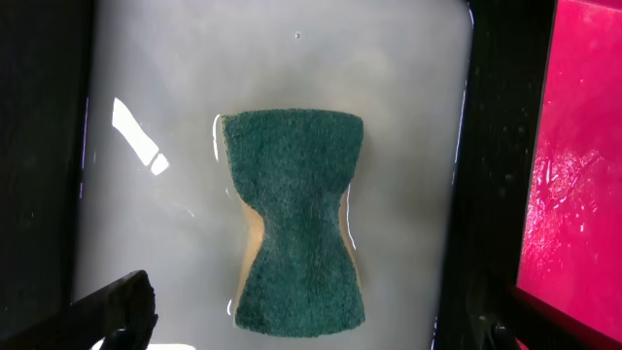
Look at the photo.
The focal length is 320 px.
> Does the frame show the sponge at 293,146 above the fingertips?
Yes.
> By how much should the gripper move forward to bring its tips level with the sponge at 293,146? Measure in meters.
Looks like 0.040m.
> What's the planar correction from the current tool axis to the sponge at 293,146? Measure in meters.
The gripper should go 0.006m to the left and 0.030m up.
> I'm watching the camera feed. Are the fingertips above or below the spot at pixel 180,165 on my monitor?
In the picture, the fingertips are below the spot at pixel 180,165.
